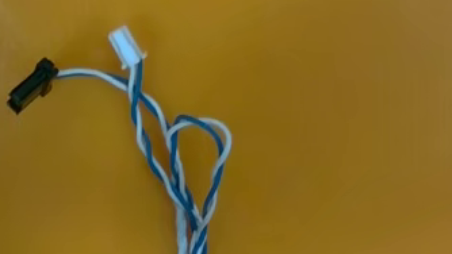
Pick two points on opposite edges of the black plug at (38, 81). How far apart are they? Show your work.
Actual size ≈ 1.4 cm
Endpoints: (11, 110), (54, 65)
Size in pixels = √((54 − 11)² + (110 − 65)²) = 62 px
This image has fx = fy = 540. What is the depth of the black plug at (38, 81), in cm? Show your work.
Distance = focal length × actual size / size in pixels = 540 × 1.4 / 62 = 12.2 cm
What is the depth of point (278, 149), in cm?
13.0
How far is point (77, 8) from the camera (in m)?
0.12
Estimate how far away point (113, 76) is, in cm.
12.3
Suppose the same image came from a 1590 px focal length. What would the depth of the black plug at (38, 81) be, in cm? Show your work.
Distance = focal length × actual size / size in pixels = 1590 × 1.4 / 62 = 35.9 cm
